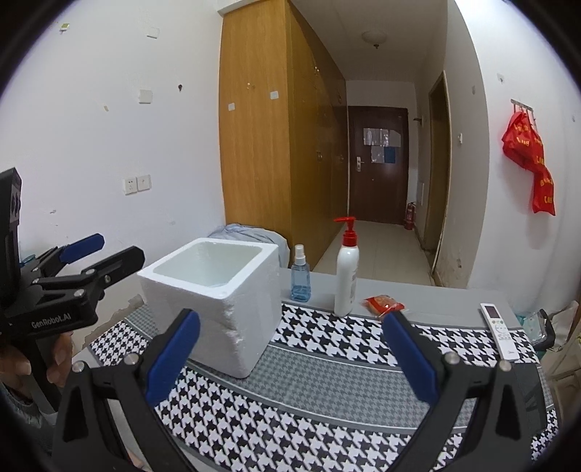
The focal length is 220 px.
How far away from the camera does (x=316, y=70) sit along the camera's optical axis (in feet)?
5.45

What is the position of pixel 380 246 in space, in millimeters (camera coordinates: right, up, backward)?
(1158, 9, -2708)

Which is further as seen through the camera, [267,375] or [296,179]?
[296,179]

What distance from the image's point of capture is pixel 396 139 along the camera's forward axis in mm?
3086

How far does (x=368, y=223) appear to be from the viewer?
12.091 ft

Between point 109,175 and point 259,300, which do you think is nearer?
point 259,300

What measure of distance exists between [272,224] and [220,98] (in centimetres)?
110.2

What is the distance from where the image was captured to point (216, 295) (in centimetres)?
24.0

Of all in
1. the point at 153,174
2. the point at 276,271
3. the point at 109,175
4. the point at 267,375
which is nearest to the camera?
the point at 267,375

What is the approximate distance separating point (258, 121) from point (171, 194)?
2.522ft

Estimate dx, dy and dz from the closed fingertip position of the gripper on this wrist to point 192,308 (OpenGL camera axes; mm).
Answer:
(-127, -42, -129)

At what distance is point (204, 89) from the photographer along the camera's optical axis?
1245 millimetres

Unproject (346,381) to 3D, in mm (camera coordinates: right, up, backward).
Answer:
(84, -203, -286)

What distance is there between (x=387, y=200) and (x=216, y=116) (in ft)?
10.06

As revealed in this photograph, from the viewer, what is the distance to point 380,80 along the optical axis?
276.5cm

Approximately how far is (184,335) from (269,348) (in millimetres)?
308

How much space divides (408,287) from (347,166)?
341.6cm

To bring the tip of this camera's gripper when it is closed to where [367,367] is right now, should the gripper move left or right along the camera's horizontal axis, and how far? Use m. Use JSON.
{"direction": "right", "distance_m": 0.122}

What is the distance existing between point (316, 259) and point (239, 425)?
2113 mm

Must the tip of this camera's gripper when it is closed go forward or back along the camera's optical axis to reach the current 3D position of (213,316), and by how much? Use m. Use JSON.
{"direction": "forward", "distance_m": 0.121}

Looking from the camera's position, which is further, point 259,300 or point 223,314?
point 259,300

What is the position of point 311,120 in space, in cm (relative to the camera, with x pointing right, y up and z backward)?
(18.1, 109.6, -169.9)

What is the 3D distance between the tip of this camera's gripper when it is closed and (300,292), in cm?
36.8

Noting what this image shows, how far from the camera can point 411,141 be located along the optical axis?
9.787 feet

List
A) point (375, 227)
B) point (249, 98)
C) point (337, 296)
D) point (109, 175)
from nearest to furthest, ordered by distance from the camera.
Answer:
point (337, 296), point (109, 175), point (249, 98), point (375, 227)

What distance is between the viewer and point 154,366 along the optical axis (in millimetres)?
62

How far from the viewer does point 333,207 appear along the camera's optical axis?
2804 mm
